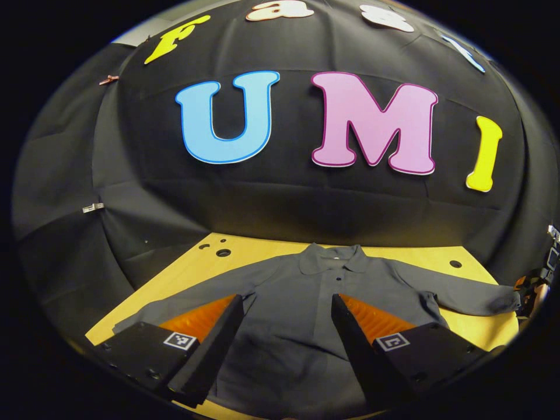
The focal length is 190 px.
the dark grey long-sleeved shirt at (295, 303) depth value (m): 0.39
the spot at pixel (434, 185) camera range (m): 0.42
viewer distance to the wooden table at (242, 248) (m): 0.65
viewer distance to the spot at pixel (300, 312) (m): 0.36
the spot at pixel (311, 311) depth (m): 0.36
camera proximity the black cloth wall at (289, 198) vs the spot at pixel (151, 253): black cloth wall at (289, 198)
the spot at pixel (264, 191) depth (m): 0.57
